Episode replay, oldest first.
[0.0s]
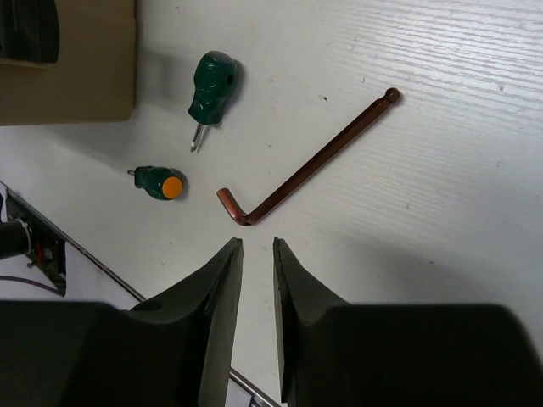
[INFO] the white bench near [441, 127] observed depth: 20.8 centimeters
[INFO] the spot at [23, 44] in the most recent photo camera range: 20.5 centimeters
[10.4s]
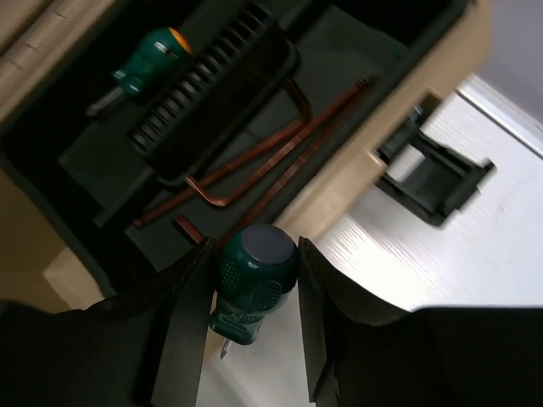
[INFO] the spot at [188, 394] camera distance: 9.2 centimeters
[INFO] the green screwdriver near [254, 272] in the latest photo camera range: 12.4 centimeters
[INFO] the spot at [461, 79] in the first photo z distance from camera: 19.7 centimeters
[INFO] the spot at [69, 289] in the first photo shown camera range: 55.8 centimeters
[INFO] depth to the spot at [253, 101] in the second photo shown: 24.4 centimeters
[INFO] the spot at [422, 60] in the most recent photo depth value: 19.1 centimeters
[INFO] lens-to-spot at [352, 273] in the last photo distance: 35.0 centimeters
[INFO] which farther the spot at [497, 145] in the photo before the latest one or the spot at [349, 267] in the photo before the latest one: the spot at [349, 267] in the photo before the latest one
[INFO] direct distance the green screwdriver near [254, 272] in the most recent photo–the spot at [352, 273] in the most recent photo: 24.8 centimeters
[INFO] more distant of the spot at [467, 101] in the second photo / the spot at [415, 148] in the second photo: the spot at [467, 101] in the second photo
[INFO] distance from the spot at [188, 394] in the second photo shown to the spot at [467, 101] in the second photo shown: 39.0 centimeters
